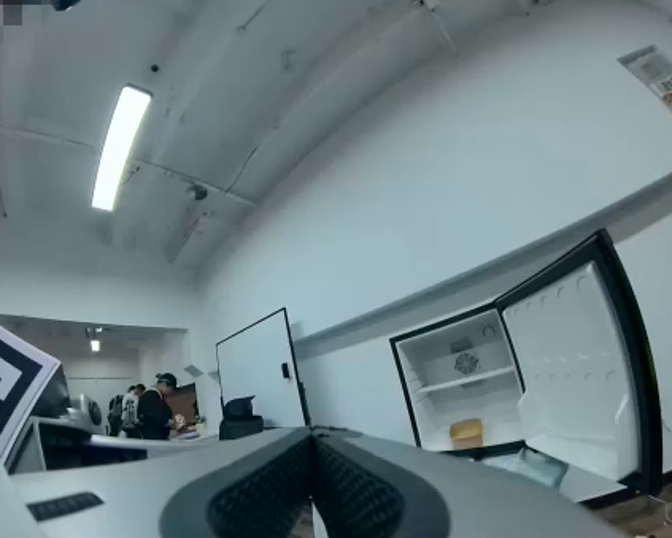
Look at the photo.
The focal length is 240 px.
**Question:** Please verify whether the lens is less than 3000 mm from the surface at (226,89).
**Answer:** yes

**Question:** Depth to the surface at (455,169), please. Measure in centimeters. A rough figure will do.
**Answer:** 135 cm

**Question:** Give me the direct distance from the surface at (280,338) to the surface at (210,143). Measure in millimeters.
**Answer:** 1861 mm

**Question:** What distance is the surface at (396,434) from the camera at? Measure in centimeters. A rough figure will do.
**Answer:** 130 cm

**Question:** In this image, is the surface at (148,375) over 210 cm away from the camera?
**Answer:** yes

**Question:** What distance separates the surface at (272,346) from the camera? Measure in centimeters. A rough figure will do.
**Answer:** 176 cm

